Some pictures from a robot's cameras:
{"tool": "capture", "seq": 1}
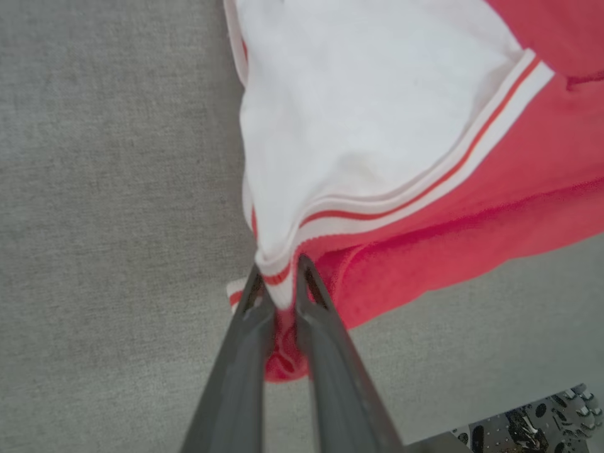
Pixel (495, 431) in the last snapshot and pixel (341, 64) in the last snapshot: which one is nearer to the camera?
Pixel (341, 64) in the last snapshot

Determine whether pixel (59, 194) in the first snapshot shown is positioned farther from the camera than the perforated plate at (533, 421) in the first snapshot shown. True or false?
False

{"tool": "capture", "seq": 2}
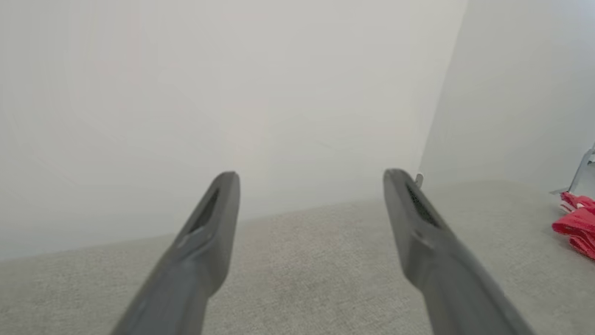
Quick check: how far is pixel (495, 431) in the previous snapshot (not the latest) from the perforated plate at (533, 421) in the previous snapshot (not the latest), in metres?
Approx. 0.065 metres

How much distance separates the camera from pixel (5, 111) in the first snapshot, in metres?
Approx. 0.105 metres

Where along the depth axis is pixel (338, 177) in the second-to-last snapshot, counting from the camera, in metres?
Approx. 0.126 metres

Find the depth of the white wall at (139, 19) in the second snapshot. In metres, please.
Approx. 0.385 metres

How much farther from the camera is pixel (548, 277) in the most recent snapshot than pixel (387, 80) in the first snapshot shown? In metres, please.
0.209 metres

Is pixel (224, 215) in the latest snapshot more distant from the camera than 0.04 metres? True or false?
True

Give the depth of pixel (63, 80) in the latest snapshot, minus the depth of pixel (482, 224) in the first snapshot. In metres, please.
0.217 metres

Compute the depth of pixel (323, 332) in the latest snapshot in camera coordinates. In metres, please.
Approx. 0.260 metres

